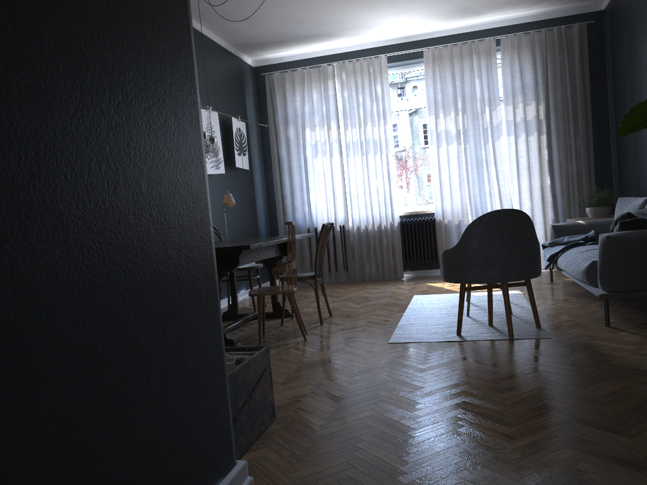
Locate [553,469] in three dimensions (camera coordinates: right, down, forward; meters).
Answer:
(0.72, 0.69, 1.76)

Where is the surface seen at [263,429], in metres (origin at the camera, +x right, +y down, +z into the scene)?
(-0.24, 0.73, 2.29)

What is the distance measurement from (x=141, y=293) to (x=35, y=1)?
0.66 metres

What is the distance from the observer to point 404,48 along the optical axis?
23.0 feet

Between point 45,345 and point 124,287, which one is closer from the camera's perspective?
point 45,345

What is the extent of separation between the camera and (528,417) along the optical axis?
7.23 feet

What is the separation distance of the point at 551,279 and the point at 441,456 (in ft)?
13.8

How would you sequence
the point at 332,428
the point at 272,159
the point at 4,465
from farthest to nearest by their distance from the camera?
the point at 272,159, the point at 332,428, the point at 4,465

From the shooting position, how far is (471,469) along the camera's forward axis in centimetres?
181

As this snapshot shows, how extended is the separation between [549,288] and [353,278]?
2.60 m

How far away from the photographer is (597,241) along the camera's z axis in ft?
15.7

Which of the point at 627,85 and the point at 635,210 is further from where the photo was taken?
the point at 627,85

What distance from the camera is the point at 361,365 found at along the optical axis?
10.4 ft

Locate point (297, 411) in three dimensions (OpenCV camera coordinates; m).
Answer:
(-0.11, 0.72, 2.51)

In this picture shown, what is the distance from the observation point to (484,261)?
11.4 feet

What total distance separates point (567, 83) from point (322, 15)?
2891 mm

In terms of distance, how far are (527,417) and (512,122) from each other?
16.7 ft

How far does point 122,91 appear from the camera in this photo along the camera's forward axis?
4.45 ft

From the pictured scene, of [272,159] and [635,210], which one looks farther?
[272,159]

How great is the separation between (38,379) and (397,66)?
22.7 feet

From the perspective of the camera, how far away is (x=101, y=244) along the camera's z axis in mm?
1236

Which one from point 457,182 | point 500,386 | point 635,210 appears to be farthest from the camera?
point 457,182

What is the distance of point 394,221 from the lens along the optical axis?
22.9 feet
